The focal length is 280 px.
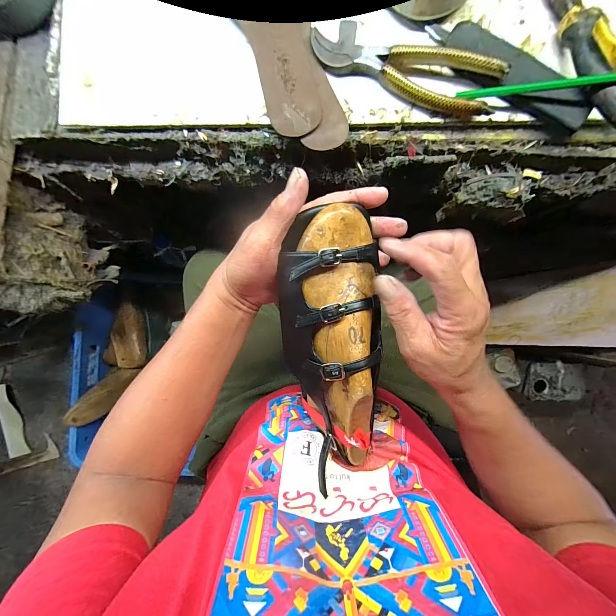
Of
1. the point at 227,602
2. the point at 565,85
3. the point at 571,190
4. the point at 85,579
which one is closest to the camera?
the point at 227,602

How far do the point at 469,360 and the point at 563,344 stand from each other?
0.612 m

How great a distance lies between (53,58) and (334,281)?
0.381m

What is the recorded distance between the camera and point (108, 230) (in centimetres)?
45.3

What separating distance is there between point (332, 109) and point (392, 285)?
205 millimetres

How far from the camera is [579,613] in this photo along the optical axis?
16.5cm

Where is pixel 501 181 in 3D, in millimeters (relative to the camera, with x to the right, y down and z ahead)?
(227, -149, 330)

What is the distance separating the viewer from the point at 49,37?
299mm

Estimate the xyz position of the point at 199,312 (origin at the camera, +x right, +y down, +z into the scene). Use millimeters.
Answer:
(-107, 5, 276)

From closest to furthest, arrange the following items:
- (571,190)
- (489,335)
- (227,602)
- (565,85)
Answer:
(227,602), (565,85), (571,190), (489,335)

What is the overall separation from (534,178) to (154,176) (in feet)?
1.506

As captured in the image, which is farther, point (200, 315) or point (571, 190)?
point (571, 190)

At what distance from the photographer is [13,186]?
0.338 metres

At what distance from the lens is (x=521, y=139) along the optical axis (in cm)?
31.1

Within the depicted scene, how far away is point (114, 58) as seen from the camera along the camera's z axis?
0.975ft

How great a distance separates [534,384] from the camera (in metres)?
0.763

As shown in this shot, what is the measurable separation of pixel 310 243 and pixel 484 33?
303 mm

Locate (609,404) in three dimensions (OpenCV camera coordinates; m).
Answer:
(1.073, 0.344, 1.002)

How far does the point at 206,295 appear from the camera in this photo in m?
0.276

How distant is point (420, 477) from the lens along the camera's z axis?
0.875 ft

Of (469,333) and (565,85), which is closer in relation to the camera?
(469,333)

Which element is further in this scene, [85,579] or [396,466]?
[396,466]

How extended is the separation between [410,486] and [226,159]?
0.393 metres
